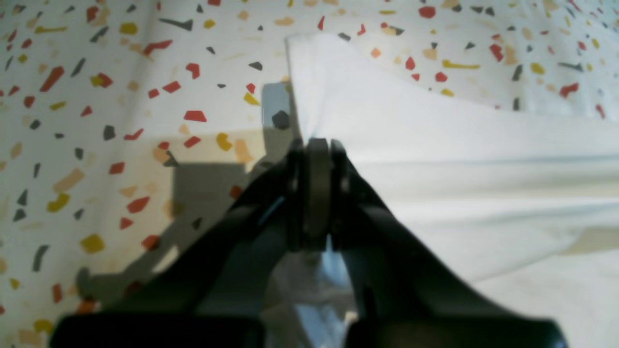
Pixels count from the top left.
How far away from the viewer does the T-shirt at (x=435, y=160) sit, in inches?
The camera is separated from the T-shirt at (x=435, y=160) by 6.4 in.
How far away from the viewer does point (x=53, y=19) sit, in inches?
The camera is separated from point (x=53, y=19) by 7.5 in.
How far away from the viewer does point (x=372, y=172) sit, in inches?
The camera is separated from point (x=372, y=172) by 6.3 in.
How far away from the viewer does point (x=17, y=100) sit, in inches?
The camera is separated from point (x=17, y=100) by 6.7 in.
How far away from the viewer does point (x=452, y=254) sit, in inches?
The camera is separated from point (x=452, y=254) by 6.0 in.
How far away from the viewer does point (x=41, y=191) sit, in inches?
The camera is separated from point (x=41, y=191) by 6.0 in.
